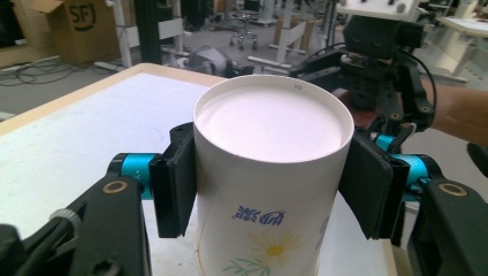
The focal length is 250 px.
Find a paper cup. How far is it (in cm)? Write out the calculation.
Location: (275, 125)
Opposite edges: (197, 175), (340, 175)
Apparent size = 340 - 197 = 143 px
True size ≈ 4.9 cm
Distance = focal length · true size / apparent size = 250 · 4.9 / 143 = 8.6 cm
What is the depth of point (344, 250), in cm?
24.9
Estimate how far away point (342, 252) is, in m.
0.248
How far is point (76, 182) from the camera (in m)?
0.289
